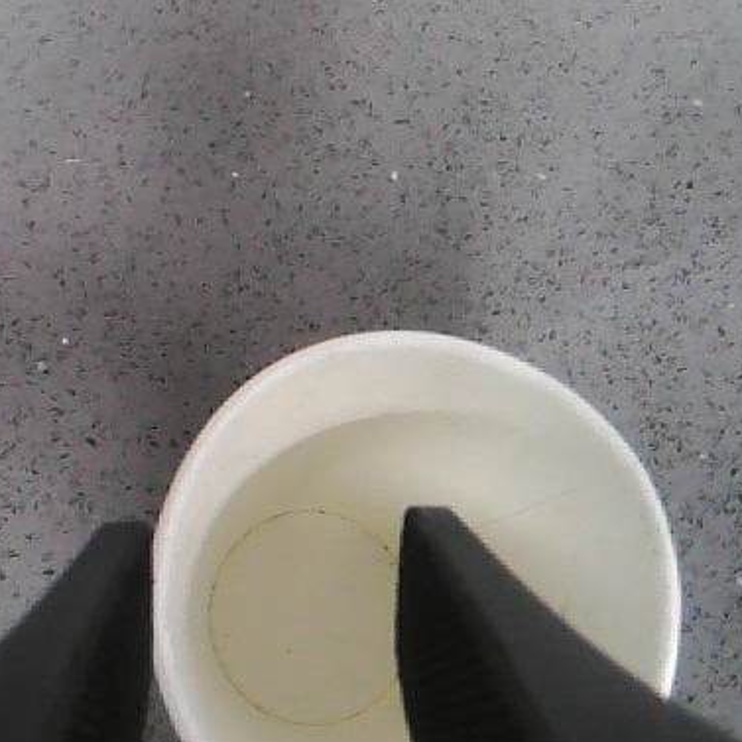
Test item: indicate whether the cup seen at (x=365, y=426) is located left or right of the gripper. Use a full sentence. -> The cup seen at (x=365, y=426) lies to the gripper's right.
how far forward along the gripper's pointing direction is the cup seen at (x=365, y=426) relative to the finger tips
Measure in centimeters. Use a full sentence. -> Along the tool axis, the cup seen at (x=365, y=426) sits beyond the tool tip by 9 cm.
